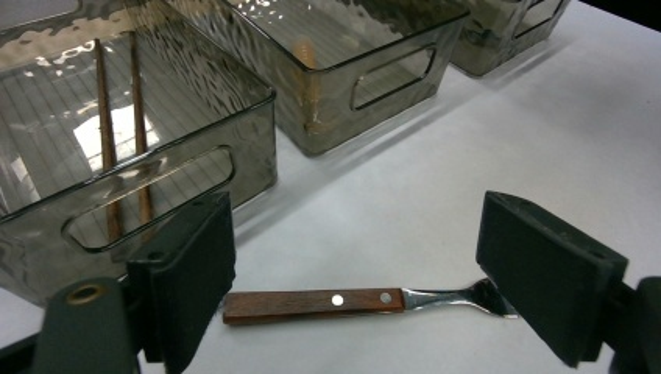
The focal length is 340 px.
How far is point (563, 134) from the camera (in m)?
0.292
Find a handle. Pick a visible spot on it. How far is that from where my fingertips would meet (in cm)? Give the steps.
Where the fingertips would meet: pixel (359, 209), depth ≈ 11.4 cm
Handle: pixel (253, 307), depth ≈ 18.1 cm
Ahead = object depth - fingertip depth = 18.1 - 11.4 = 6.7 cm
Right of the fingertips ≈ -5.1 cm
Down from the fingertips ≈ 5.7 cm
Total distance = √(ahead² + right² + down²) = √(6.7² + (-5.1)² + 5.7²) = 10.2 cm
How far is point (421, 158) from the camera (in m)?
0.265
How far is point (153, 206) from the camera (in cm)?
21.9
